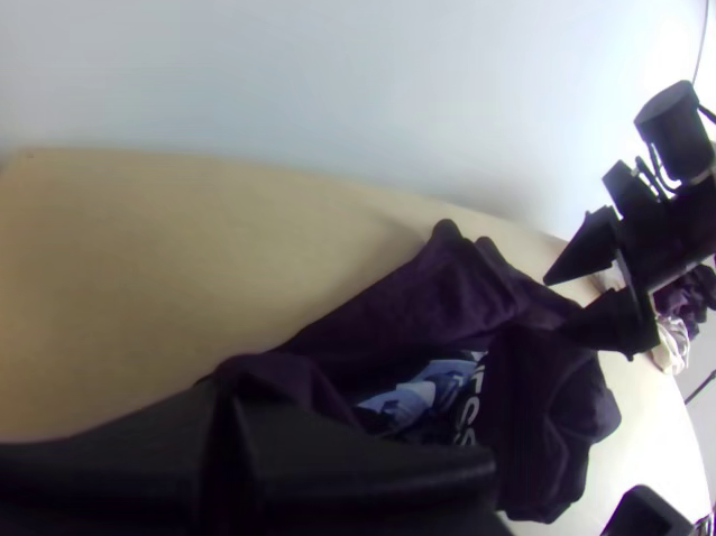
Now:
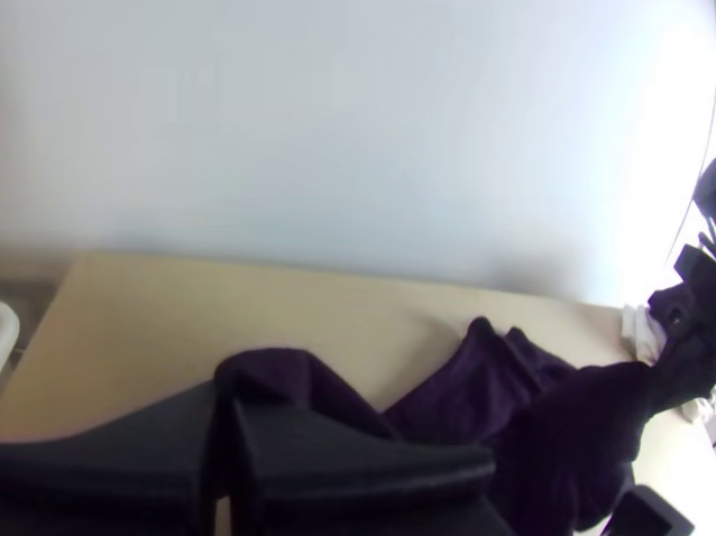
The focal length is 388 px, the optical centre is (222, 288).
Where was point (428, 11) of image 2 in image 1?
out of view
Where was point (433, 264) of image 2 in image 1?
[393, 176]
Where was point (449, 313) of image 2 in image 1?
[409, 215]
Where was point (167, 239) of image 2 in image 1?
[113, 137]
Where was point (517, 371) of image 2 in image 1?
[488, 277]
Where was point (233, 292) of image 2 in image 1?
[179, 179]
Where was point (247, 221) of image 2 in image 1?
[197, 117]
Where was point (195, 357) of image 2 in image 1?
[134, 238]
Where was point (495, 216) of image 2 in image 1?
[460, 135]
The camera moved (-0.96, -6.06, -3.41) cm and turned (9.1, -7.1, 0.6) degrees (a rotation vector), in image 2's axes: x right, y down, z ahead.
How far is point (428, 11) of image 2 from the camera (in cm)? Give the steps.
Match in image 1: out of view, so can't triangulate
Depth ≈ 38.1 cm
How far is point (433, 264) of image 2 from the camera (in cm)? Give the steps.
Match in image 1: (393, 176)
Lens distortion: too large to triangulate
Depth ≈ 63.6 cm
